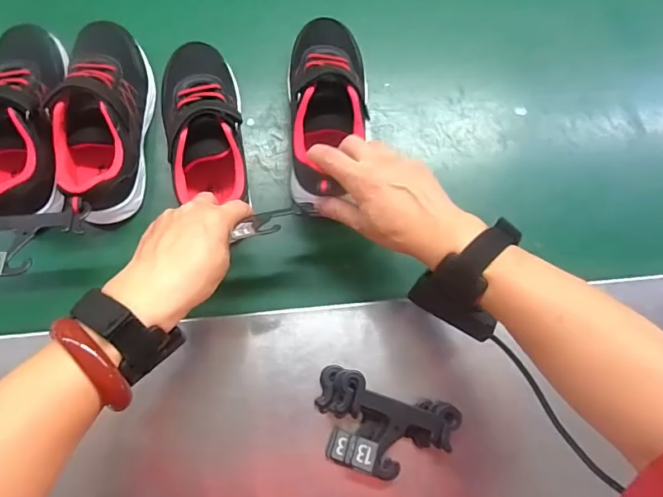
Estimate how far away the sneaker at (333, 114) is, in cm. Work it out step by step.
Opposite edges: (310, 21), (313, 211)
Real span across the view ≈ 19.1 cm
Apparent span = √((313 − 310)² + (211 − 21)²) = 190 px
Focal length ≈ 450 px
Distance from the camera = focal length × real span / apparent span = 450 × 19.1 / 190 = 45.2 cm
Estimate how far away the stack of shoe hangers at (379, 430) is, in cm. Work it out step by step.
Opposite edges: (314, 402), (451, 451)
Real span across the view ≈ 12.5 cm
Apparent span = √((451 − 314)² + (451 − 402)²) = 145 px
Distance from the camera = focal length × real span / apparent span = 450 × 12.5 / 145 = 38.8 cm
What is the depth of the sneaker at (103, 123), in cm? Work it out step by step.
Opposite edges: (112, 21), (88, 223)
Real span across the view ≈ 20.2 cm
Apparent span = √((112 − 88)² + (223 − 21)²) = 203 px
Distance from the camera = focal length × real span / apparent span = 450 × 20.2 / 203 = 44.8 cm
